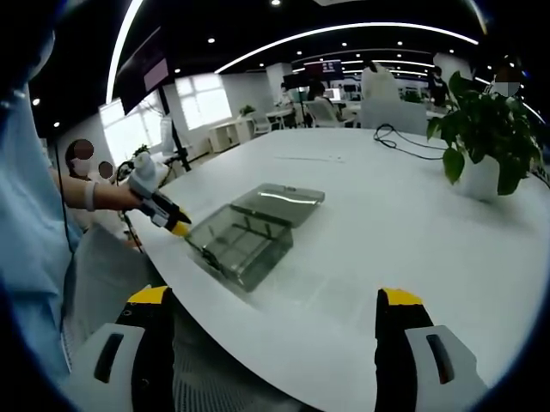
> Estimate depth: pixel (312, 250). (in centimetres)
27.6 cm
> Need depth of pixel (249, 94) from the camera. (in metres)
5.137 m
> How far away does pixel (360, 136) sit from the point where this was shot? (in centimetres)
79.0 cm
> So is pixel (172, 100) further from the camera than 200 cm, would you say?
yes
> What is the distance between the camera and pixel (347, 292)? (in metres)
0.201 m
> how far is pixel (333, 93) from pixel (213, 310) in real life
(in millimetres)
2942 mm
